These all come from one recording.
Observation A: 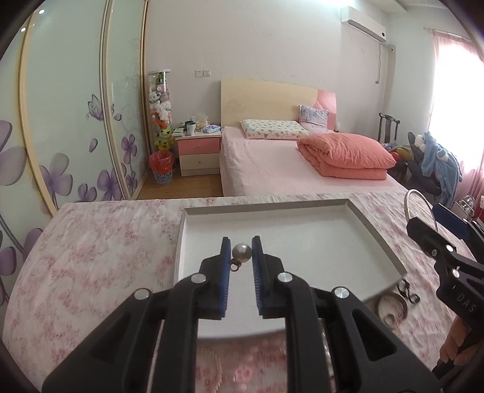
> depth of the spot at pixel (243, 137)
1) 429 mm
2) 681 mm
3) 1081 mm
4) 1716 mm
4
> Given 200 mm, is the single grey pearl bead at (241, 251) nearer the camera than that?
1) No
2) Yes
2
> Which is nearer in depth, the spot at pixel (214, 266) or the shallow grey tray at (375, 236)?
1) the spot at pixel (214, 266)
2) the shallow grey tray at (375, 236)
1
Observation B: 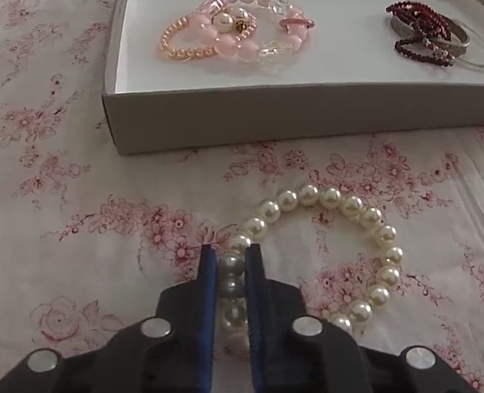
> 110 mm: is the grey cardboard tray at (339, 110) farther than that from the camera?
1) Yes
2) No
1
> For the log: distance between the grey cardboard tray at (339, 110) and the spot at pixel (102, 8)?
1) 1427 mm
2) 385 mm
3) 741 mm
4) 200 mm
4
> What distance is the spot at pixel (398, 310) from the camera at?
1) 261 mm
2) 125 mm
2
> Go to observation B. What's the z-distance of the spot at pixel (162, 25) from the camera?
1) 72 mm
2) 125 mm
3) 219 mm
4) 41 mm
3
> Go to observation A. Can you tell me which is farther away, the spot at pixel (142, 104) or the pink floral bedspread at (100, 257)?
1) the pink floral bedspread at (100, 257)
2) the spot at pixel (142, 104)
2
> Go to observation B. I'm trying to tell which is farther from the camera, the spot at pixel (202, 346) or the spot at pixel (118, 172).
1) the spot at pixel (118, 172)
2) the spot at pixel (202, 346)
1
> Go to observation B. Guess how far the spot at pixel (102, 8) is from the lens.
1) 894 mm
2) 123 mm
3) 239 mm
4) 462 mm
3
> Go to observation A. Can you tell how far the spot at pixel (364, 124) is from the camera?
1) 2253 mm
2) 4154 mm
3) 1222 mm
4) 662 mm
1
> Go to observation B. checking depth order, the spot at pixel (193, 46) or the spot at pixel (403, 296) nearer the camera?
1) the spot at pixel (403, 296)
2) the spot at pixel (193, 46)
1
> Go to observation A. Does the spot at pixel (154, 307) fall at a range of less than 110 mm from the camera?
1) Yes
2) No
1
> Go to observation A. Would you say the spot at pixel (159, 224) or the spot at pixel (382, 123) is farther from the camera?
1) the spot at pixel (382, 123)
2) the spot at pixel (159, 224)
1
